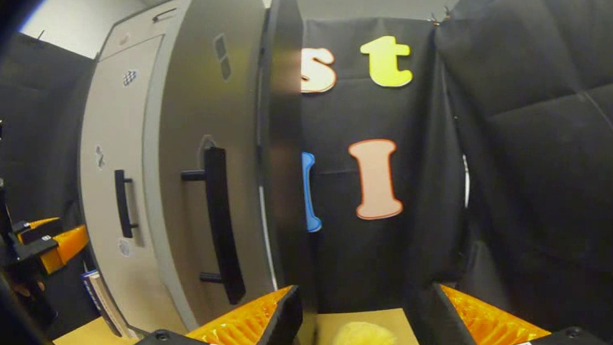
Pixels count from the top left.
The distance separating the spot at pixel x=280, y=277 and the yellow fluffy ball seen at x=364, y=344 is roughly thirty-four centimetres.
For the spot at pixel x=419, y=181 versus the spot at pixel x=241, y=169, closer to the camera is the spot at pixel x=241, y=169.
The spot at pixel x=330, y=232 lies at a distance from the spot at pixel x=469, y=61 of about eighty-three centimetres.
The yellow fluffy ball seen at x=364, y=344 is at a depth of forty-nine centimetres.
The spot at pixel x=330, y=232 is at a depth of ninety-two centimetres.
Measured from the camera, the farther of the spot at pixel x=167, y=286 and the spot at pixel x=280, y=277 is the spot at pixel x=280, y=277.
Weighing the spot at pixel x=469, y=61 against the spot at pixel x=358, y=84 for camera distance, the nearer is the spot at pixel x=469, y=61.
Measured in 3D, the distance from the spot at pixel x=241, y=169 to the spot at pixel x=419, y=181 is seventy-eight centimetres.
